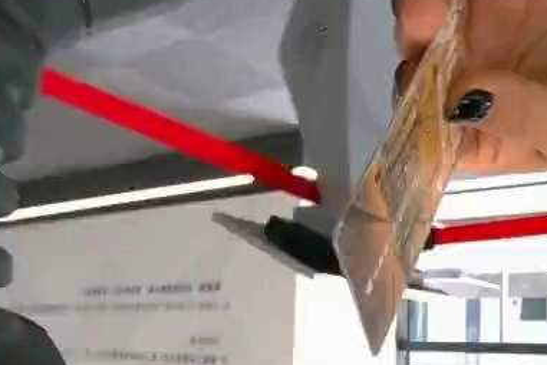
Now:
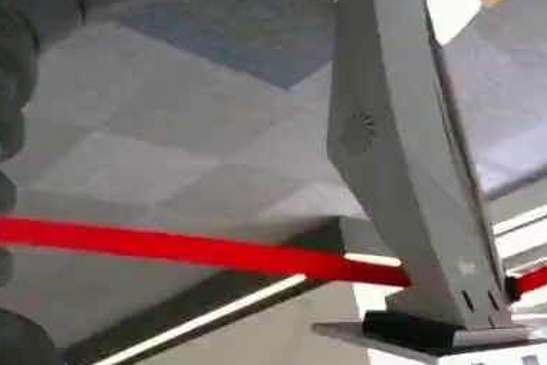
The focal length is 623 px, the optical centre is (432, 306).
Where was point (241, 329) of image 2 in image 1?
[182, 214]
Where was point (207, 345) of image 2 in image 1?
[144, 220]
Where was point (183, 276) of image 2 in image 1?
[135, 144]
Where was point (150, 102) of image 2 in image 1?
out of view
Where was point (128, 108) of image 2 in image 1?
out of view
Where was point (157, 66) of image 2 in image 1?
out of view
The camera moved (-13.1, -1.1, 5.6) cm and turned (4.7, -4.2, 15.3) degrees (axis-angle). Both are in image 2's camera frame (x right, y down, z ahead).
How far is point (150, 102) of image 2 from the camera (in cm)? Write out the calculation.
In image 1: out of view, so can't triangulate
Depth by eye ~ 202.7 cm
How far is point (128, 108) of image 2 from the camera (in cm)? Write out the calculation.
In image 1: out of view, so can't triangulate
Depth by eye ~ 203.8 cm
